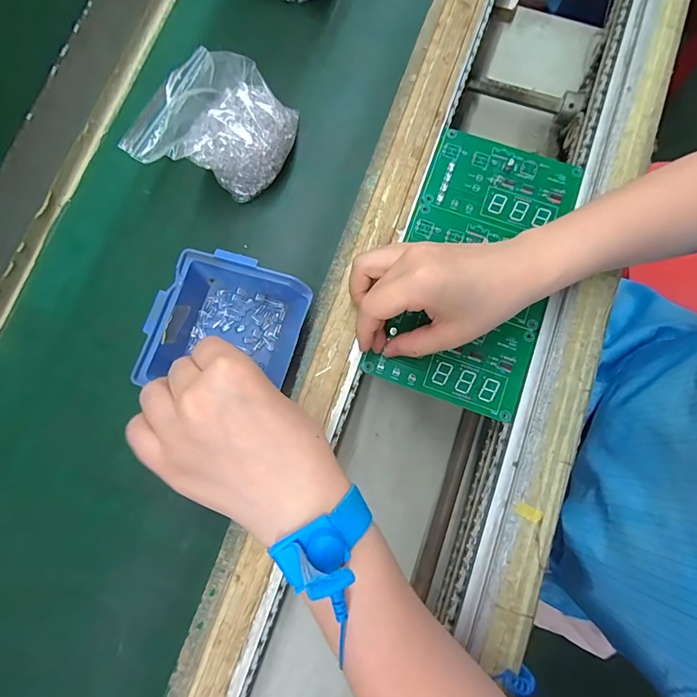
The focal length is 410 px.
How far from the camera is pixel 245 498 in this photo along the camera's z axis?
0.20 metres

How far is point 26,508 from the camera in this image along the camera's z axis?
297 mm

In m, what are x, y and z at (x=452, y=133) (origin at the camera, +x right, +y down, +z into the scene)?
(0.091, -0.189, 0.361)

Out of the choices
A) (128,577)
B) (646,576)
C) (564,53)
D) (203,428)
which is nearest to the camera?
(203,428)

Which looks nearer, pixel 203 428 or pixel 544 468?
pixel 203 428

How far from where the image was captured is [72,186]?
34.8 cm

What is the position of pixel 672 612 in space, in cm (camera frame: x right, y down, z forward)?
(16.4, 13.3, 20.7)

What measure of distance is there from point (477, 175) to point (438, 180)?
0.03m

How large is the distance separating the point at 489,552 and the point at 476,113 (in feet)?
1.53

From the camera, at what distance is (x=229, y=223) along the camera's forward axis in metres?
0.34

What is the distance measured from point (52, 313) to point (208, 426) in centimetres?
22.4

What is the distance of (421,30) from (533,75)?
20.2 centimetres

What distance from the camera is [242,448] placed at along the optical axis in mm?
195

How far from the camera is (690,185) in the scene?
10.65 inches

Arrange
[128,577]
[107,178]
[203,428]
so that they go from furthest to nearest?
1. [107,178]
2. [128,577]
3. [203,428]

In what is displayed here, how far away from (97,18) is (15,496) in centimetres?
37.0

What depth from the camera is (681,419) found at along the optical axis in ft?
0.80

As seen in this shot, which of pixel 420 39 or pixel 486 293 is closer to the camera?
pixel 486 293

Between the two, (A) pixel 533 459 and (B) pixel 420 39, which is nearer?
(A) pixel 533 459

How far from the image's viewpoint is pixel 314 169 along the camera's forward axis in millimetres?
347

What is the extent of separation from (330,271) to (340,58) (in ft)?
0.69

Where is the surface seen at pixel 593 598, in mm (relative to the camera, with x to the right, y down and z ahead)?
(170, 173, 285)

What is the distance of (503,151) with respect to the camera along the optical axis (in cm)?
35.7
